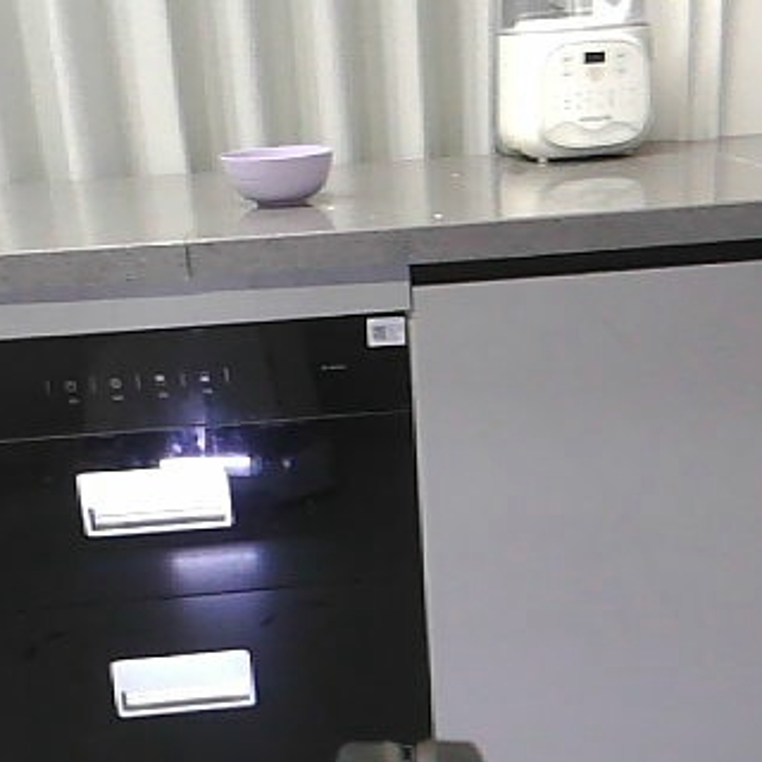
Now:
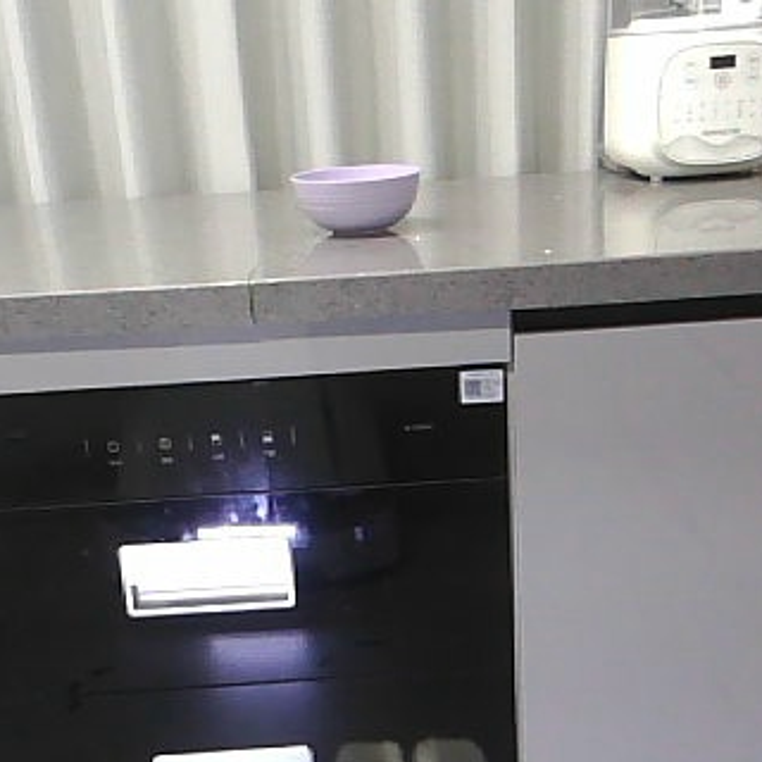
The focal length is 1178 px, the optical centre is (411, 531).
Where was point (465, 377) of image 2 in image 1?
[372, 323]
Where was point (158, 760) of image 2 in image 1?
[115, 665]
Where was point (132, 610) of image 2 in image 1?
[89, 531]
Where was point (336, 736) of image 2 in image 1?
[271, 642]
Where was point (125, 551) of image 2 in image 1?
[81, 479]
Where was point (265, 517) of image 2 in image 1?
[204, 448]
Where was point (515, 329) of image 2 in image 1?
[413, 282]
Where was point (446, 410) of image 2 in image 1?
[357, 353]
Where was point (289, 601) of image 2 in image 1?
[226, 521]
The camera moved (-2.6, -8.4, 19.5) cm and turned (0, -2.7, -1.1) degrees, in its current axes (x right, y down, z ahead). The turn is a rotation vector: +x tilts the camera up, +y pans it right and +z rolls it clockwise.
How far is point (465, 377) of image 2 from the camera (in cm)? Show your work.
Match in image 1: (372, 323)
Lens distortion: small
Corrected for the turn = (372, 323) rotated by (0, 2.7, 1.1) degrees = (432, 323)
Disparity in y = 323 - 377 = -54 px
Pixels from centre = 323 - 531 = -208 px
Depth = (focal length × move down - pixels from centre × move ahead) / disparity = (1178 × (-8.4) - (-208) × 19.5) / (-54) = (-9895.2 - (-4056)) / (-54) = -5839.2 / (-54) = 108.1 cm
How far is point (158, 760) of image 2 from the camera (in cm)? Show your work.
Match in image 1: (115, 665)
Lens distortion: small
Corrected for the turn = (115, 665) rotated by (0, 2.7, 1.1) degrees = (171, 658)
Disparity in y = 658 - 760 = -102 px
Pixels from centre = 658 - 531 = 127 px
Depth = (focal length × move down - pixels from centre × move ahead) / disparity = (1178 × (-8.4) - 127 × 19.5) / (-102) = (-9895.2 - 2476.5) / (-102) = -12371.7 / (-102) = 121.3 cm
